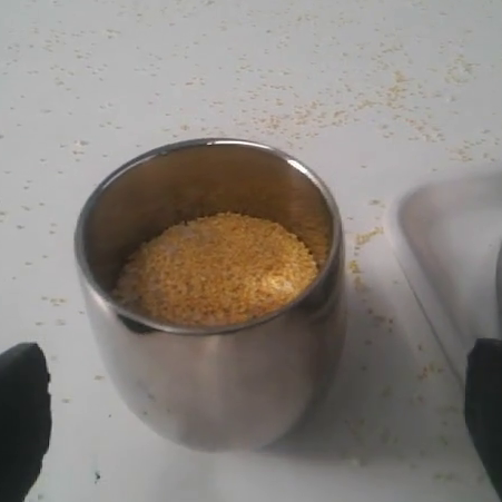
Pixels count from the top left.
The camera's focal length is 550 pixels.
Please work out how wide the cup is.
=> Approximately 63 mm.
Estimate the distance between the camera and the cup.
=> Approximately 129 mm.
